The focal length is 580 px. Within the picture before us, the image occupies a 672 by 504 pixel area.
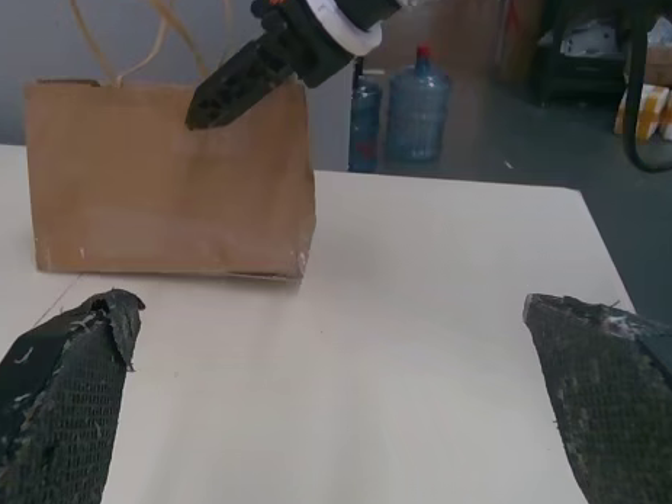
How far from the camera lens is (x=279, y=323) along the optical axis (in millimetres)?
365

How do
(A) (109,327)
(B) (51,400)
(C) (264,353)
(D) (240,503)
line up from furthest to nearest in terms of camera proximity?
(C) (264,353) → (D) (240,503) → (A) (109,327) → (B) (51,400)

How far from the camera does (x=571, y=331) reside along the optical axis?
0.292 feet

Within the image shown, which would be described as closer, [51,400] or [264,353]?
[51,400]

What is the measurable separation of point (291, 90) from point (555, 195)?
0.298m

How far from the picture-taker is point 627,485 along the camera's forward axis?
7.6 centimetres

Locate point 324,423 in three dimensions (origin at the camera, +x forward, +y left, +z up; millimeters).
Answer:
(300, 6, -90)

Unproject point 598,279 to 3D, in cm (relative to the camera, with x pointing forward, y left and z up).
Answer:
(43.5, -19.2, -2.1)

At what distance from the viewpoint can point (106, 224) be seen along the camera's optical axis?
0.392 m

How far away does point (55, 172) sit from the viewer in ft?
1.256

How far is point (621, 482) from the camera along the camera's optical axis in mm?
77

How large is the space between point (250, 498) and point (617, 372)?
0.219 metres

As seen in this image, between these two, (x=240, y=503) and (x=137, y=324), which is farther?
(x=240, y=503)

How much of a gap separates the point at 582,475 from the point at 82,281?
14.86 inches

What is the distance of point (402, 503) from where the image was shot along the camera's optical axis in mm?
262

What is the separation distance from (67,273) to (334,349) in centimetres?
20.4

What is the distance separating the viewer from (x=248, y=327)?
35.8 cm

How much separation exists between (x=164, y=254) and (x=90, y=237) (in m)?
0.055

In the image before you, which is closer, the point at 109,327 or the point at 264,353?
the point at 109,327

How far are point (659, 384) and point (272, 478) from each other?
229 millimetres

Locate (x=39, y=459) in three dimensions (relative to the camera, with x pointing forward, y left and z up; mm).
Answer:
(61, 33, -23)

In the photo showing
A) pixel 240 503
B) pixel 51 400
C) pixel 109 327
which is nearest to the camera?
pixel 51 400

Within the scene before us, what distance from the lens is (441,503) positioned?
26.3cm
